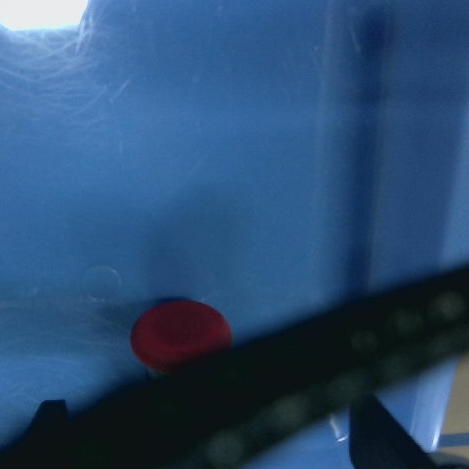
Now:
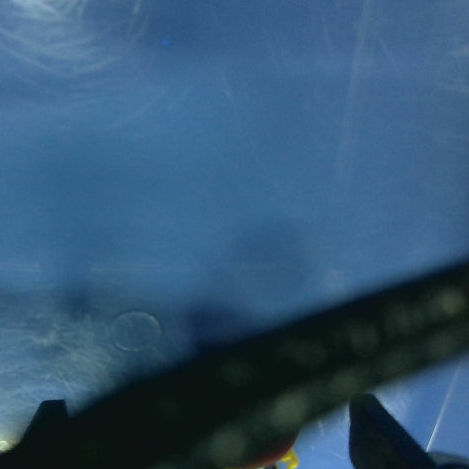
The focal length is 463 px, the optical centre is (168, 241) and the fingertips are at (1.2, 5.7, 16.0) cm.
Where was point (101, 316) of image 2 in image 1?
[72, 271]
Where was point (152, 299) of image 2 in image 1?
[111, 254]
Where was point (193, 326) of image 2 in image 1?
[145, 273]
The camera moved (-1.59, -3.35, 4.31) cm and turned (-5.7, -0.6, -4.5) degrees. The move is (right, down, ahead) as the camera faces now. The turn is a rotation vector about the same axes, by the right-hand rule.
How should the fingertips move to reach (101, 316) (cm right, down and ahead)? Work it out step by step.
Same point in image 1: (72, 271)
Lens distortion: small
With the camera's turn undone = (72, 271) rotated by (5.7, 0.6, 4.5) degrees = (77, 218)
Shift in y = 218 − 316 = -98 px
Pixels from centre = 218 − 241 = -23 px
Depth = (focal length × move down − pixels from centre × move ahead) / shift = (463 × (-3.35) − (-23) × 4.31) / (-98) = (-1551.05 − (-99.13)) / (-98) = -1451.92 / (-98) = 14.8 cm
Right of the camera = (x − centre x) × depth / focal length = (101 − 168) × 14.8 / 463 = -2.1 cm
Down from the camera = (y − centre y) × depth / focal length = (316 − 241) × 14.8 / 463 = 2.4 cm
Offset = (right, down, depth) − fingertips = (-2.1, 2.4, 14.8) − (1.2, 5.7, 16.0) = (-3.3, -3.3, -1.2) cm
Would the fingertips close on that exact spot? no
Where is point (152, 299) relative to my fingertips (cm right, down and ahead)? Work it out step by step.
Same point in image 1: (111, 254)
Lens distortion: small
With the camera's turn undone = (111, 254) rotated by (5.7, 0.6, 4.5) degrees = (117, 204)
Shift in y = 204 − 299 = -95 px
Pixels from centre = 204 − 241 = -37 px
Depth = (focal length × move down − pixels from centre × move ahead) / shift = (463 × (-3.35) − (-37) × 4.31) / (-95) = (-1551.05 − (-159.47)) / (-95) = -1391.58 / (-95) = 14.6 cm
Right of the camera = (x − centre x) × depth / focal length = (152 − 168) × 14.6 / 463 = -0.5 cm
Down from the camera = (y − centre y) × depth / focal length = (299 − 241) × 14.6 / 463 = 1.8 cm
Offset = (right, down, depth) − fingertips = (-0.5, 1.8, 14.6) − (1.2, 5.7, 16.0) = (-1.7, -3.9, -1.4) cm
Would the fingertips close on that exact spot? no
